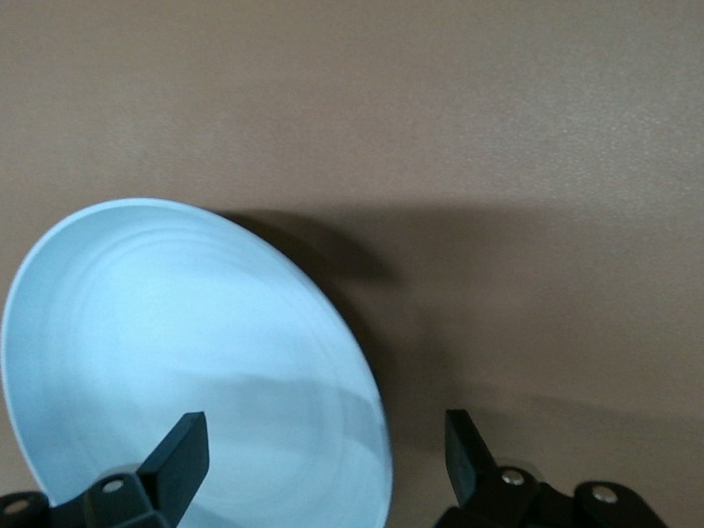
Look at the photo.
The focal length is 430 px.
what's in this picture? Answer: a round, shallow light blue dish is on a plain brownish surface, with two black gripper fingers at the bottom of the view.
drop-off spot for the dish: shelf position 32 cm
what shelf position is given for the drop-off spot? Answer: the shelf position given is 32 cm.
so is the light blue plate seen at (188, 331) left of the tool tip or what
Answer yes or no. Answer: Yes
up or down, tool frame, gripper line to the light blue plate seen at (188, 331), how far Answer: You need 24 millimetres up.
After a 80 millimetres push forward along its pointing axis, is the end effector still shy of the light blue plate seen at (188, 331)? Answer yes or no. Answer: No
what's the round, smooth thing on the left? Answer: a plate or shallow bowl
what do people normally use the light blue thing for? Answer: serving or holding food
